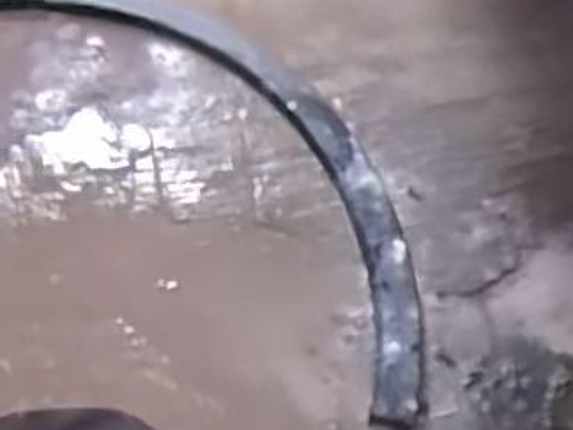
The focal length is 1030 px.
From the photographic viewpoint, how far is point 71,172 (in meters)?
1.079

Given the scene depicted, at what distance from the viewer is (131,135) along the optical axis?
1.109m

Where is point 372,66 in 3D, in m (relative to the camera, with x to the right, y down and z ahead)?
(0.097, -0.168, 1.165)

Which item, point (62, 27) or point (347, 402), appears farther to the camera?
point (62, 27)

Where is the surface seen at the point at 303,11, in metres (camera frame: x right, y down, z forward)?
(0.020, -0.244, 1.233)

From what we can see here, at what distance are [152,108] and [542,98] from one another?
1.404ft

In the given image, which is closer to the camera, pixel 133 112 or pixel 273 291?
pixel 273 291

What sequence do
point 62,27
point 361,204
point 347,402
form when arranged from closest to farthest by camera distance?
1. point 347,402
2. point 361,204
3. point 62,27

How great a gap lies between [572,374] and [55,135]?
58.1 centimetres

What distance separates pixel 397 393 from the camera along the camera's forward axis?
3.062 feet

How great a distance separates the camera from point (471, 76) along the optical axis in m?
1.154

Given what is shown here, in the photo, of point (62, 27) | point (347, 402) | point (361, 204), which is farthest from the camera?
point (62, 27)

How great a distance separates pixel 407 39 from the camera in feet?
3.870

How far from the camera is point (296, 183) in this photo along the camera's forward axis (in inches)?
42.56

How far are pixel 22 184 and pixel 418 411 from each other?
46.2 cm

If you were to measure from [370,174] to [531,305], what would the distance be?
0.211 metres

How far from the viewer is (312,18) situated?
121.9cm

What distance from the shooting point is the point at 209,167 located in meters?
1.088

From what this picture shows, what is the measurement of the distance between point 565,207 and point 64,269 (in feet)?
1.677

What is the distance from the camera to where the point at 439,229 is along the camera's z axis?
1.062 metres

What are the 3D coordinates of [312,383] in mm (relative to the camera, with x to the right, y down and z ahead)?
(24, 157, 962)

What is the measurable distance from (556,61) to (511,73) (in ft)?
0.171

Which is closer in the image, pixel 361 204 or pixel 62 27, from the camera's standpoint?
pixel 361 204
